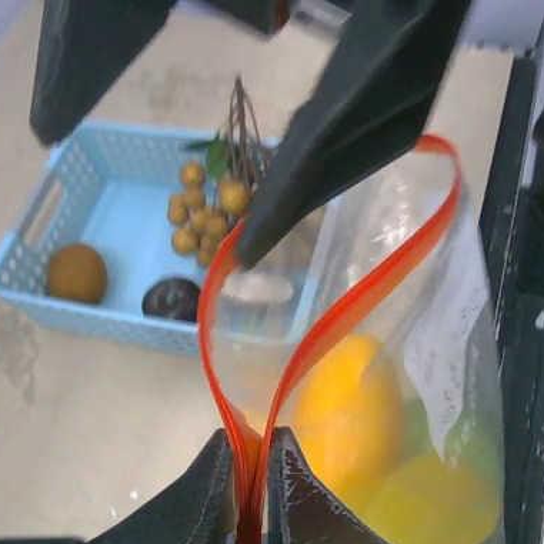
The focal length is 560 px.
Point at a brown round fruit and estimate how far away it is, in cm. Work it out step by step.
Pixel: (76, 270)
Opposite edges: (47, 274), (107, 274)
Size in the image = 107 - 47 = 60 px
Actual size ~ 5.6 cm
Depth = focal length * actual size / size in the image = 560 * 5.6 / 60 = 52.3 cm
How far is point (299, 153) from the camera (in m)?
0.15
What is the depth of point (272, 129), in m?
0.65
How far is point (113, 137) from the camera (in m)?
0.56
